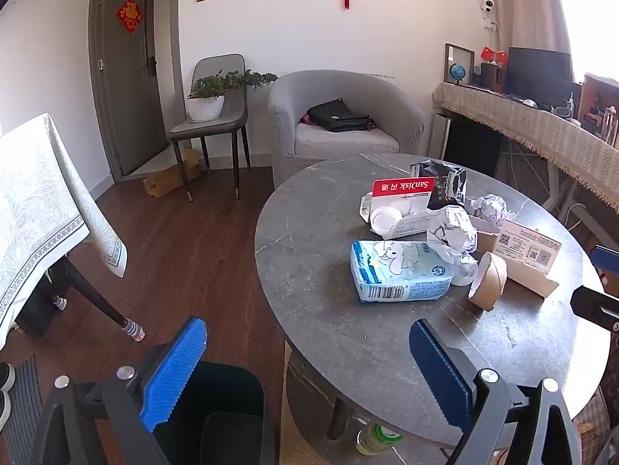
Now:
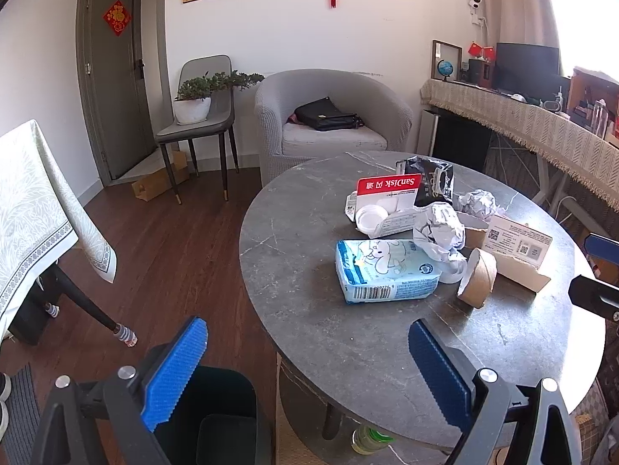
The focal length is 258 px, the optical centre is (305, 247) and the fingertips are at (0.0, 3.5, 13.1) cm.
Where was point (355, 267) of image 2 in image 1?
[370, 267]
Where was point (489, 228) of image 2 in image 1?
[500, 233]
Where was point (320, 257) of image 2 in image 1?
[335, 256]
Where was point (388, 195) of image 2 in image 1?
[402, 197]
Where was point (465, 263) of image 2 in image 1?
[476, 266]
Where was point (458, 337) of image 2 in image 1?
[468, 338]
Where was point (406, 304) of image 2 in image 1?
[419, 305]
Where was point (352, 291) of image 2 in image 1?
[367, 291]
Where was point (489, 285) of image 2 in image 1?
[499, 288]
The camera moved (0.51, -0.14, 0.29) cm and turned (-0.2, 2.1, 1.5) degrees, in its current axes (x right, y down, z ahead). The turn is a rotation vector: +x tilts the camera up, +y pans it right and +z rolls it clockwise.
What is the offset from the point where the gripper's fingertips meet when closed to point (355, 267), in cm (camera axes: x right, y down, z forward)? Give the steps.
Same point in image 1: (370, 267)
Lens distortion: small
Corrected for the turn = (370, 267) rotated by (0.2, -2.1, -1.5) degrees = (361, 264)
Shift in x = 361 - 355 = 6 px, too small to triangulate
Depth by eye ≈ 19.2 cm
Right of the camera = (x - centre x) * depth / focal length = (355 - 305) * 19.2 / 258 = 3.7 cm
Down from the camera = (y - centre y) * depth / focal length = (267 - 247) * 19.2 / 258 = 1.5 cm
From the fingertips = (right, down, depth) - fingertips = (3.7, 1.5, 19.2) - (0.0, 3.5, 13.1) = (3.7, -2.0, 6.1) cm
If I closed now, would that point be between the fingertips? no
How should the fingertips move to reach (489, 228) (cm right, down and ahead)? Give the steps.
Same point in image 1: (500, 233)
Lens distortion: too large to triangulate
Depth by eye ≈ 20.8 cm
Right of the camera ≈ 18.2 cm
Down from the camera ≈ -1.8 cm
From the fingertips = (right, down, depth) - fingertips = (18.2, -1.8, 20.8) - (0.0, 3.5, 13.1) = (18.2, -5.3, 7.7) cm
If I closed now, would that point be between the fingertips? no
